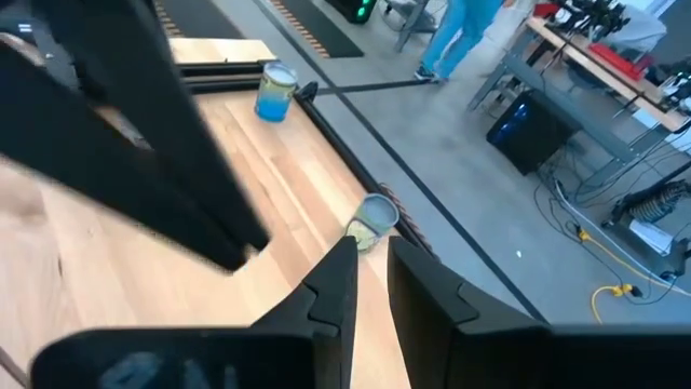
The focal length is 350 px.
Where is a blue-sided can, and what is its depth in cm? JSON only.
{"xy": [279, 79], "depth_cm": 66.2}
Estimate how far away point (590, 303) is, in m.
2.072
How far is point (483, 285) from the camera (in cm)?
182.1
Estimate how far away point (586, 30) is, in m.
2.785
